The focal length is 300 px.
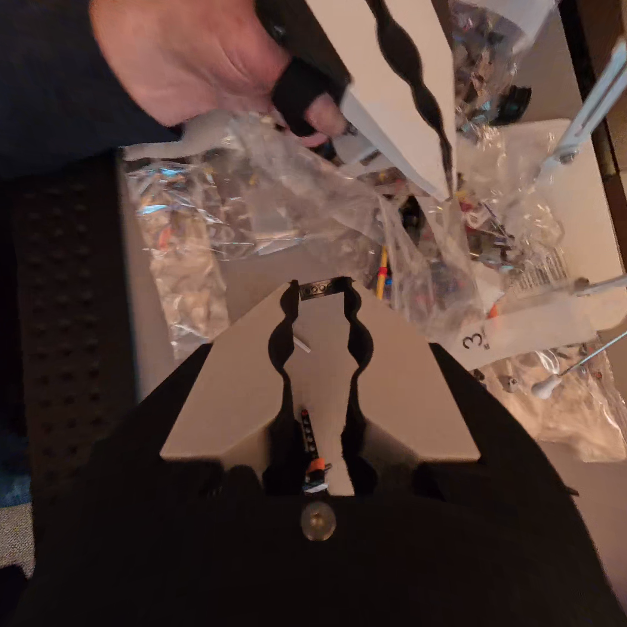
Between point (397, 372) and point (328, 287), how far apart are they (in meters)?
0.073

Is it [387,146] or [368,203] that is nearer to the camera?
[387,146]

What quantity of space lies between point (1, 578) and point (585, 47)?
2.514ft

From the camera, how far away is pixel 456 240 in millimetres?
160

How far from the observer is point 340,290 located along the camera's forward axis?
14.8cm

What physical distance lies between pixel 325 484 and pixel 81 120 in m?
0.334

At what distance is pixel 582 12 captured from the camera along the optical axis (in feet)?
1.073

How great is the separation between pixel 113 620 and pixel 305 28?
17.3cm

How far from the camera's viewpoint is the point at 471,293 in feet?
0.576

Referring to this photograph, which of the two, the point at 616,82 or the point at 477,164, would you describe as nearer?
the point at 616,82

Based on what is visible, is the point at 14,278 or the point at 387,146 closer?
the point at 387,146

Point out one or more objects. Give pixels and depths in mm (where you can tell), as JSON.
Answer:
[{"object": "clear parts bag", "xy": [274, 201]}, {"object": "short lego beam", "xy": [319, 289], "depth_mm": 147}, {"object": "table", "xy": [604, 497], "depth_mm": 279}]

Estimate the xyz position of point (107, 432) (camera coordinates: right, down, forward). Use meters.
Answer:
(-0.182, 0.106, 0.274)

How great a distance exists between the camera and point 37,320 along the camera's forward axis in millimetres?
286

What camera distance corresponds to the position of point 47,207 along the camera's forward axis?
29.6 centimetres

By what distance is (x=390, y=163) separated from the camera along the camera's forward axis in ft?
0.541

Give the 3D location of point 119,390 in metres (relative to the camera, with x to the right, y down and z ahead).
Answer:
(-0.176, 0.071, 0.282)

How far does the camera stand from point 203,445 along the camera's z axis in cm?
6.6
